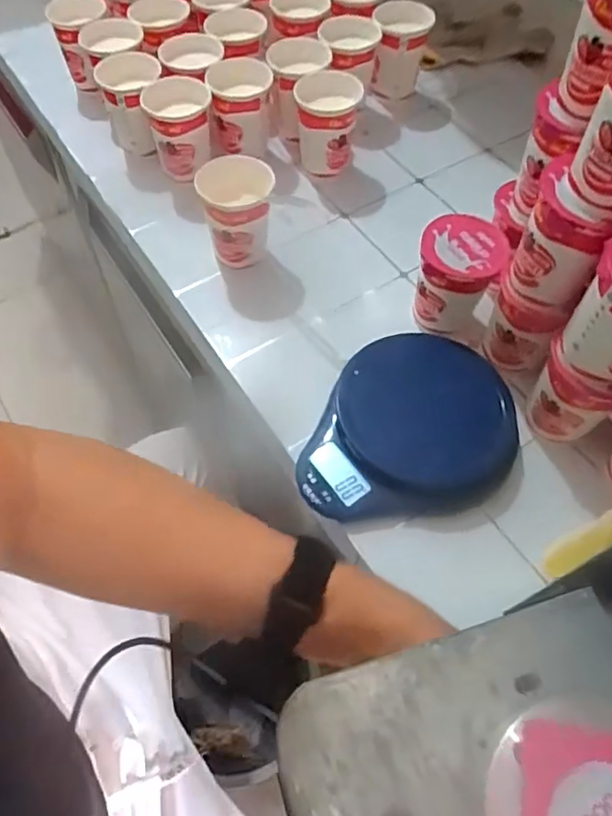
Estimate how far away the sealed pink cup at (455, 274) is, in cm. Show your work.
Edges: (453, 213), (453, 335)
Real span ≈ 10.4 cm
Apparent span = 335 - 213 = 122 px
Focal length ≈ 600 px
Depth = focal length · real span / apparent span = 600 · 10.4 / 122 = 51.1 cm
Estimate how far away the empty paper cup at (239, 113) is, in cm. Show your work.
Edges: (240, 57), (240, 154)
Real span ≈ 10.4 cm
Apparent span = 154 - 57 = 97 px
Depth = focal length · real span / apparent span = 600 · 10.4 / 97 = 64.3 cm
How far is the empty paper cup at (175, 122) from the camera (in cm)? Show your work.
Edges: (175, 75), (175, 181)
Real span ≈ 10.9 cm
Apparent span = 181 - 75 = 106 px
Depth = focal length · real span / apparent span = 600 · 10.9 / 106 = 61.7 cm
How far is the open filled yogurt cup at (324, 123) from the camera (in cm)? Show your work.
Edges: (328, 69), (328, 176)
Real span ≈ 11.2 cm
Apparent span = 176 - 69 = 107 px
Depth = focal length · real span / apparent span = 600 · 11.2 / 107 = 62.8 cm
